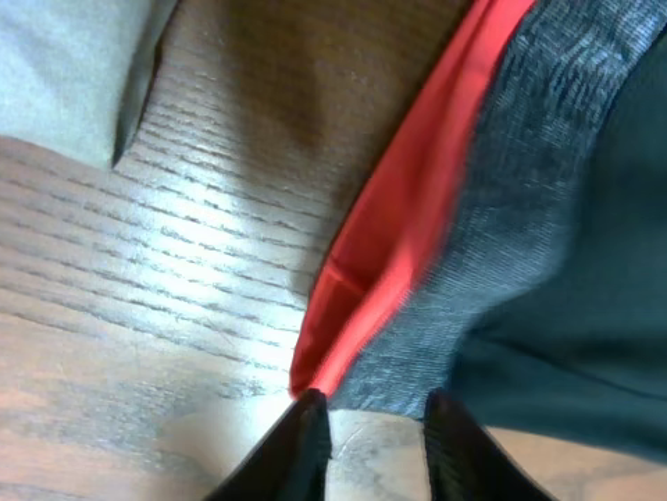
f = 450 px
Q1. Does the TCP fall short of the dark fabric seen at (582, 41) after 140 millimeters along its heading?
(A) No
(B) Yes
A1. A

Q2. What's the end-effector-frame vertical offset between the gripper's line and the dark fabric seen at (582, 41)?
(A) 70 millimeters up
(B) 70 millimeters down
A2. A

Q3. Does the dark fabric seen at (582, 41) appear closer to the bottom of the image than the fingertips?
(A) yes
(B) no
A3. B

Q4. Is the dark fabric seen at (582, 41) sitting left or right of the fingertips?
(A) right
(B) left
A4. A

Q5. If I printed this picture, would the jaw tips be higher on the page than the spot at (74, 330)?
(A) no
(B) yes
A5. A

